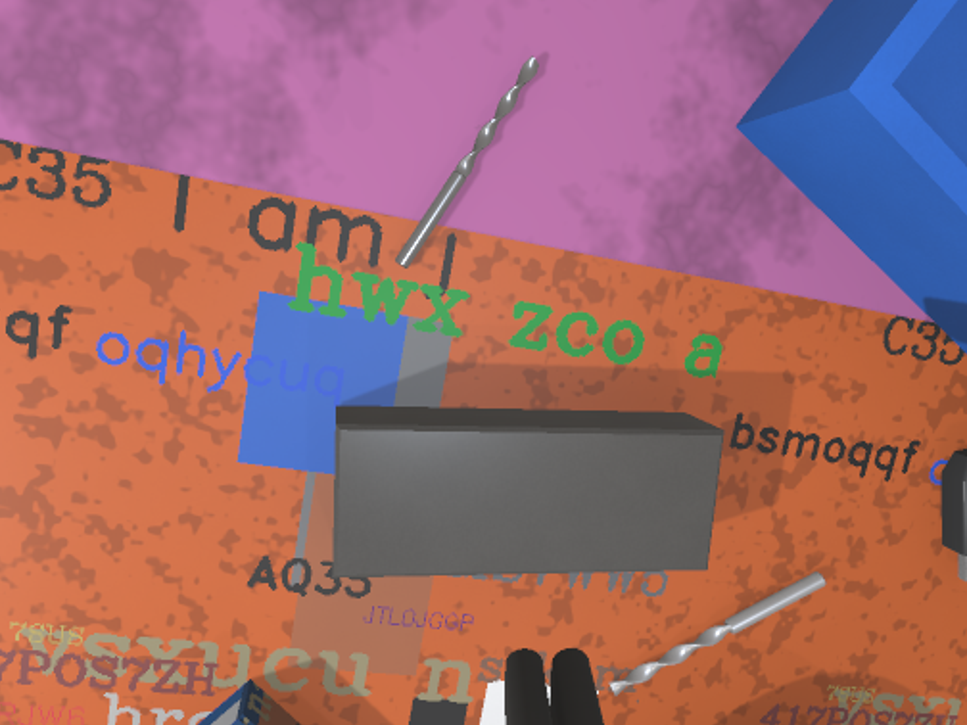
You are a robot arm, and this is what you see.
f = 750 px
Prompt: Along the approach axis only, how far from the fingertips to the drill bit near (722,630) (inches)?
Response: 3.5 in

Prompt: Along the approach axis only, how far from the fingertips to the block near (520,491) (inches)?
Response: 2.7 in

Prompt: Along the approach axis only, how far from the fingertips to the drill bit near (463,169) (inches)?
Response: 3.8 in

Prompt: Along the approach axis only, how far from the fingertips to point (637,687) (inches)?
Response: 3.4 in

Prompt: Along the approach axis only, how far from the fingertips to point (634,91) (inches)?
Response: 4.2 in

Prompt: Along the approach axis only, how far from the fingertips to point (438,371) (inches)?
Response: 3.6 in

